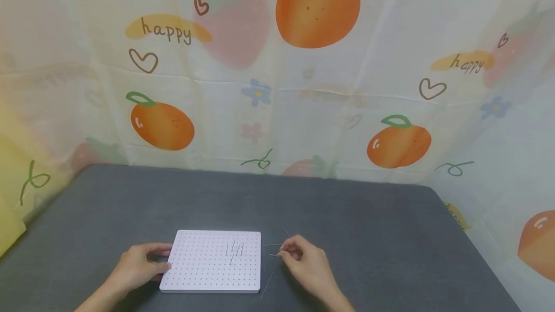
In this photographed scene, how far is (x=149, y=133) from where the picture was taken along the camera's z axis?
63.4cm

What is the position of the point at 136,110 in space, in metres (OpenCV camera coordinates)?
(-0.338, -0.121, 0.591)

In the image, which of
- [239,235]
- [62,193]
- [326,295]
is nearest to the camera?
[326,295]

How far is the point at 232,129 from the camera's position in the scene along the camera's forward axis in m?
0.626

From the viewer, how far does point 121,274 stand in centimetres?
38.2

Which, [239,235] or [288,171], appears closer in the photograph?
[239,235]

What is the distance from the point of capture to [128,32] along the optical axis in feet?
1.491

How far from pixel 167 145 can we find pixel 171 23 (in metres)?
0.335

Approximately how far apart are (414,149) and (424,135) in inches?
2.16

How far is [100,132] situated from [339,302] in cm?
68.3

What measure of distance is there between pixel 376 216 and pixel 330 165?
0.610 ft

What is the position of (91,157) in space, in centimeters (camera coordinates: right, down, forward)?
(-51.9, 0.5, 69.0)

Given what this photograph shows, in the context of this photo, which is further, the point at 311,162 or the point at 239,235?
the point at 311,162

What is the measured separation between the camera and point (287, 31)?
46.4cm

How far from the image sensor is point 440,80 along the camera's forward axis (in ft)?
1.778

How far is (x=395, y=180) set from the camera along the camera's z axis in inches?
29.47

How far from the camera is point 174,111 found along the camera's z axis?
1.910 feet

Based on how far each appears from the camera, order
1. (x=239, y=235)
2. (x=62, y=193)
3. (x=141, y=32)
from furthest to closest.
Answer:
(x=62, y=193), (x=239, y=235), (x=141, y=32)

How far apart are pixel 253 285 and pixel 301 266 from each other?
0.114 metres

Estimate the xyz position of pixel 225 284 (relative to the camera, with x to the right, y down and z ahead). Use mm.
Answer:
(-96, 265, 469)

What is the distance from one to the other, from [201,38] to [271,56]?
13.8 centimetres

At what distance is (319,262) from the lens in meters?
0.431
